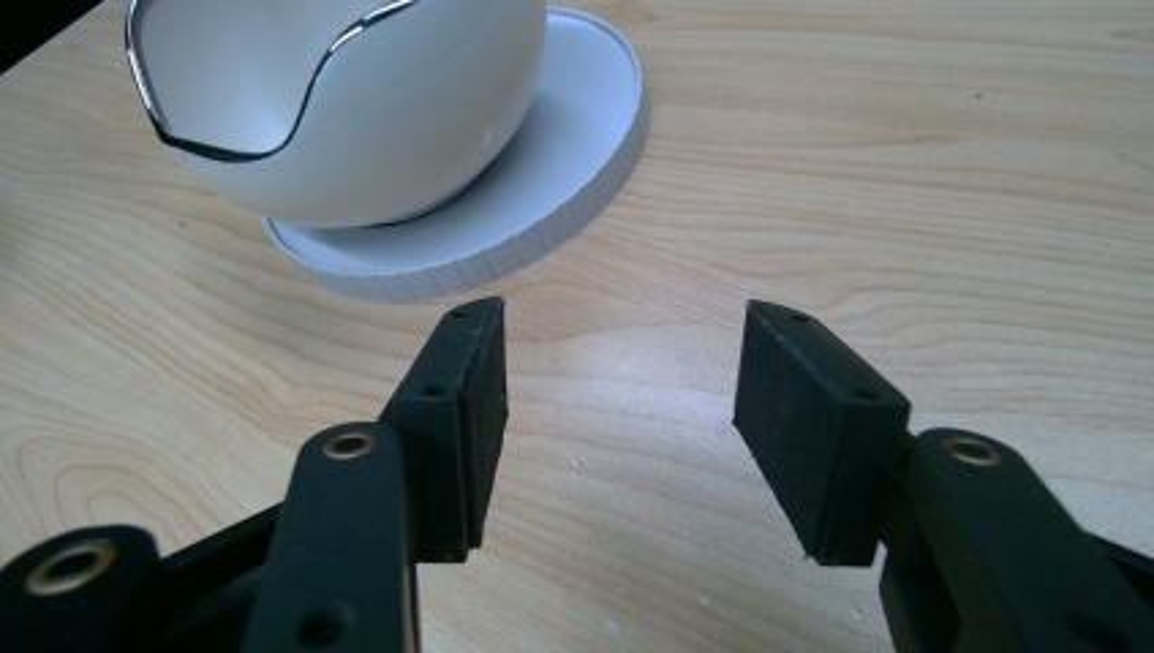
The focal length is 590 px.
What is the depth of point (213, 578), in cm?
6.4
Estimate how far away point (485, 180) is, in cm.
22.0
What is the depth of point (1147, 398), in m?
0.14
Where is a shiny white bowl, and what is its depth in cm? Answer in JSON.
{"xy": [338, 107], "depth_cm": 15.0}
